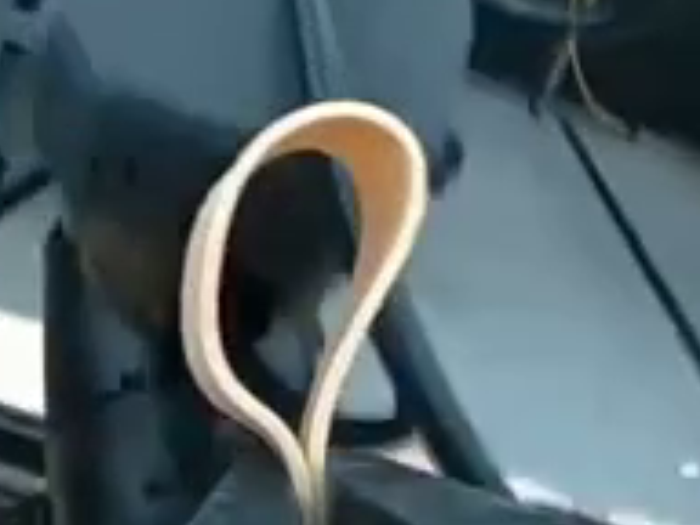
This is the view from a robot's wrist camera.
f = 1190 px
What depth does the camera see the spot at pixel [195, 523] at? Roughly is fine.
0.09 metres.
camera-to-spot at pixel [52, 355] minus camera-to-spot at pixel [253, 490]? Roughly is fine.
0.14 metres.
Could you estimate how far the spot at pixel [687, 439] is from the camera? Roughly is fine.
2.62 metres.
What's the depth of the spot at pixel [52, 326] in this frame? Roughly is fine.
0.24 metres.
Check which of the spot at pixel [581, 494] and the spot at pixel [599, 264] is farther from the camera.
The spot at pixel [599, 264].
